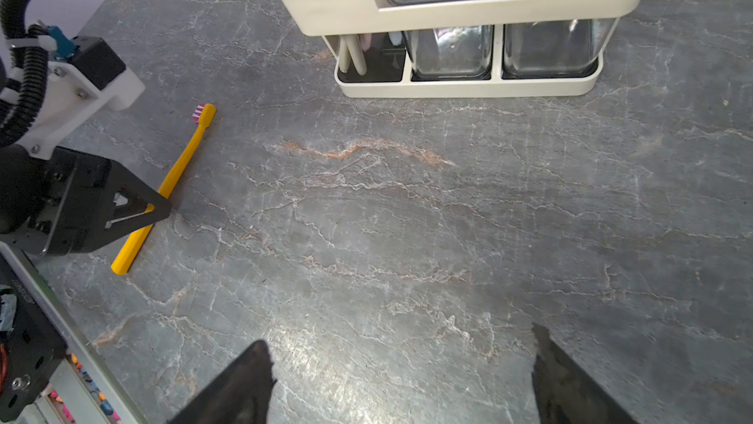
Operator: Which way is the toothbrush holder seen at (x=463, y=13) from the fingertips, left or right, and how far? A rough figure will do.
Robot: 0.04 metres to the right
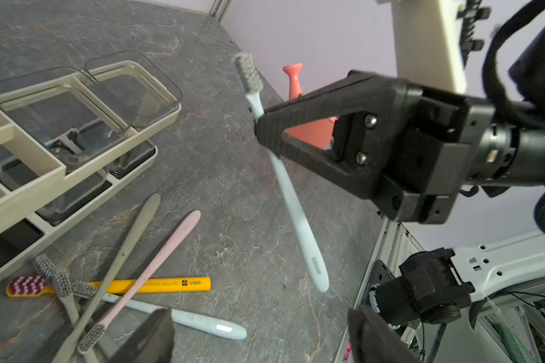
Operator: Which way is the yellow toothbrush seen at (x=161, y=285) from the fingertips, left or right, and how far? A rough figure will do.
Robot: 0.10 metres to the left
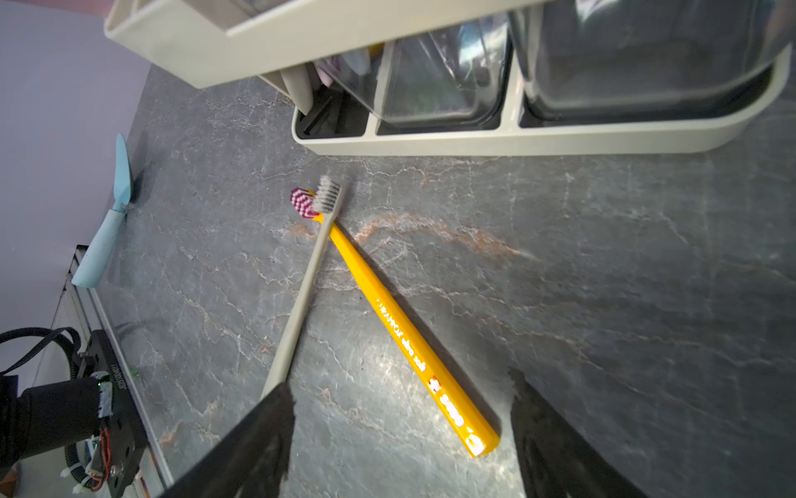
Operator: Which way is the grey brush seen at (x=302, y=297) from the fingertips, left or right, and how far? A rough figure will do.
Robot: 0.07 metres to the left
